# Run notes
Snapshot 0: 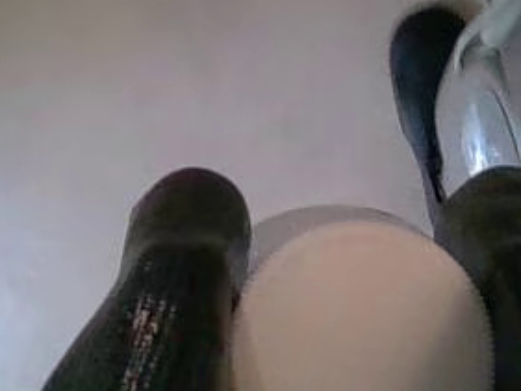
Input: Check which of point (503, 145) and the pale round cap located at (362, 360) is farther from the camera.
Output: point (503, 145)
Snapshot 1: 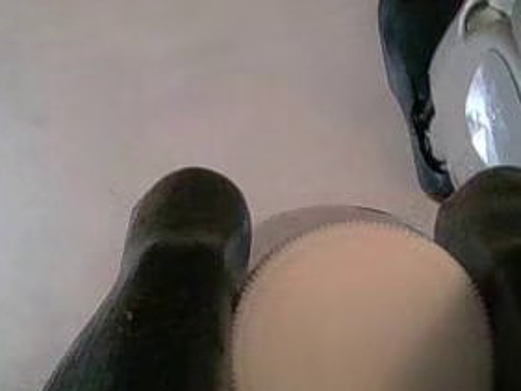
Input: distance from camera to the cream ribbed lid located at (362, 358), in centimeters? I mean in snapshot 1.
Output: 7.5
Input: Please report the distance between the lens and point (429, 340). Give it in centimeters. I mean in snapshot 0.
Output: 7.8
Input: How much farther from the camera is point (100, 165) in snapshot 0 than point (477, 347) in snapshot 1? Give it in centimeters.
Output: 54.7
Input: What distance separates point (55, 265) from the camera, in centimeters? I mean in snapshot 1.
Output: 67.3
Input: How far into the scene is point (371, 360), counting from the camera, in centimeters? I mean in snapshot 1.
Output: 7.5
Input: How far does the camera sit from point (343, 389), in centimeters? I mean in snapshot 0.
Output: 7.7
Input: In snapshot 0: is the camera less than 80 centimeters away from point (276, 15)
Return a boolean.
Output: true
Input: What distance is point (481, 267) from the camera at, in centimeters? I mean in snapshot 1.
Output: 8.0
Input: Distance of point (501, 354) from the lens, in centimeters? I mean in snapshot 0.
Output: 7.6
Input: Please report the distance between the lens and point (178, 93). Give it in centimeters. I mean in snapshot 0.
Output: 60.1
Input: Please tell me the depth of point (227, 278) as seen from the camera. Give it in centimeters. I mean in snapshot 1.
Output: 7.8
